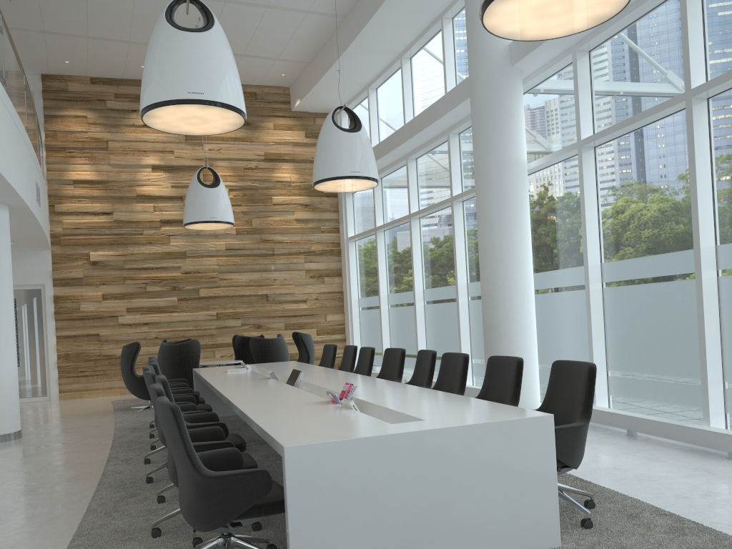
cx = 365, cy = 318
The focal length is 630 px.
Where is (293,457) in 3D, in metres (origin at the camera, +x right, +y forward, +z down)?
(-0.34, 3.00, 0.66)

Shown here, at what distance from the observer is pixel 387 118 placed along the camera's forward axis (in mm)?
12741

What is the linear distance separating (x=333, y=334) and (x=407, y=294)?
2992 millimetres

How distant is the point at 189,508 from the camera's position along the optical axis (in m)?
3.10

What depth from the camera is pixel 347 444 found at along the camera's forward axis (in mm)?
3088

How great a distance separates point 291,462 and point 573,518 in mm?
1958

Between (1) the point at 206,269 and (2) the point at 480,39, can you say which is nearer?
(2) the point at 480,39

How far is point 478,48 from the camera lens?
25.6 feet

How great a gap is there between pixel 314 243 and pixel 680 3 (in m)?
9.83

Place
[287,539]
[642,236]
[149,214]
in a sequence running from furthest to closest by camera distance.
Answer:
1. [149,214]
2. [642,236]
3. [287,539]

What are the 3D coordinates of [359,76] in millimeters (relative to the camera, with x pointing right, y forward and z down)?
(-136, 12651, -4821)

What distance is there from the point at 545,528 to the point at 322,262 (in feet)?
38.1

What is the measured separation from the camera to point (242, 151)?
46.4ft

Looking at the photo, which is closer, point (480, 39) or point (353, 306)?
point (480, 39)

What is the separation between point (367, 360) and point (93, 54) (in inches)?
352

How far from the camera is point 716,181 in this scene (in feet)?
18.5

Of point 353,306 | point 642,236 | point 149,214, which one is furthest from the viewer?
point 353,306

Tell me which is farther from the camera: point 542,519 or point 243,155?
point 243,155

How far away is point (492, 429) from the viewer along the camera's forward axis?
3349 mm

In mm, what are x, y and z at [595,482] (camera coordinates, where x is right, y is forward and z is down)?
(1718, 4738, 1229)

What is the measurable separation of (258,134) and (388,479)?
12.4m

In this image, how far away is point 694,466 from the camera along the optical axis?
199 inches

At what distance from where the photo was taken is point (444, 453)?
10.7 feet
